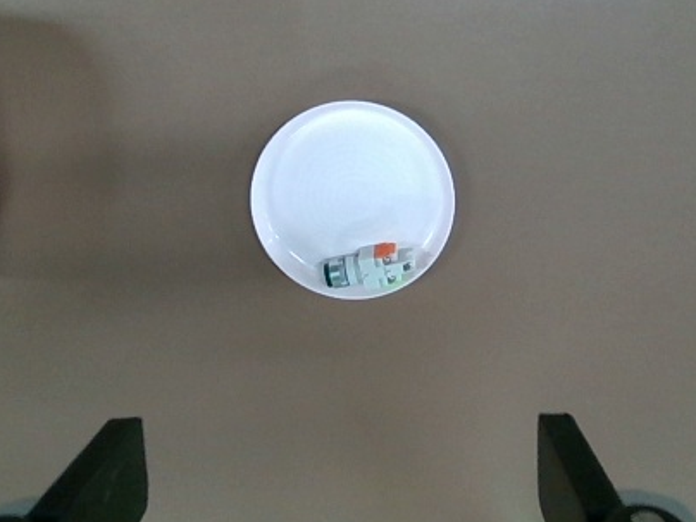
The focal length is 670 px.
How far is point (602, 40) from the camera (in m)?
0.576
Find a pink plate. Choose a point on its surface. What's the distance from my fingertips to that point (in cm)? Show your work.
Where the fingertips would meet: at (342, 428), depth ≈ 16.4 cm
Pink plate: at (350, 174), depth ≈ 60.4 cm
Ahead = object depth - fingertip depth = 60.4 - 16.4 = 44.0 cm
Right of the fingertips ≈ -2.2 cm
Down from the fingertips ≈ -6.9 cm
Total distance = √(ahead² + right² + down²) = √(44.0² + (-2.2)² + (-6.9)²) = 44.6 cm
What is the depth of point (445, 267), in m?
0.628
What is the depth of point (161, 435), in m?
0.681
